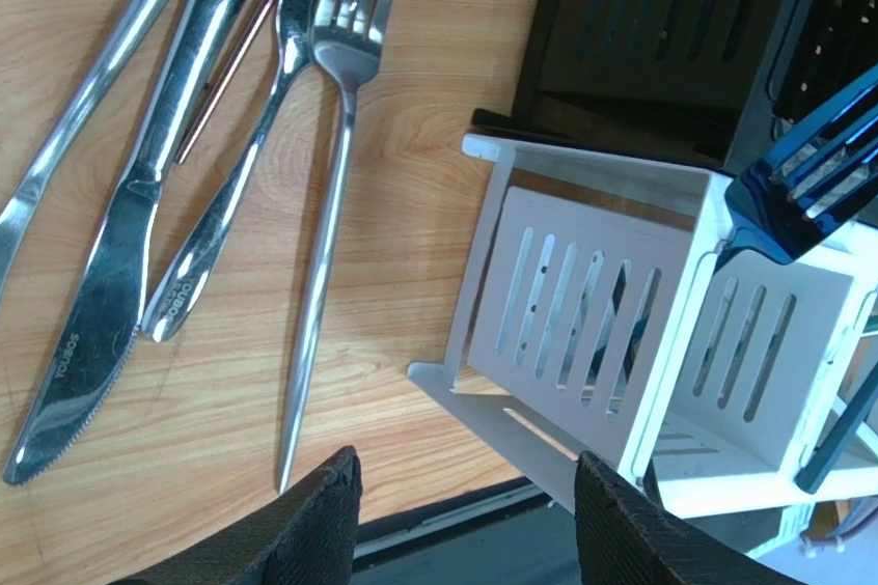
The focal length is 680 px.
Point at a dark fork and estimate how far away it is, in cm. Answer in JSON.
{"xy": [779, 188], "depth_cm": 17.1}
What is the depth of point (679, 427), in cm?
27.1
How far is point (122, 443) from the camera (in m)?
0.252
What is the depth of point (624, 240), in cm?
21.0
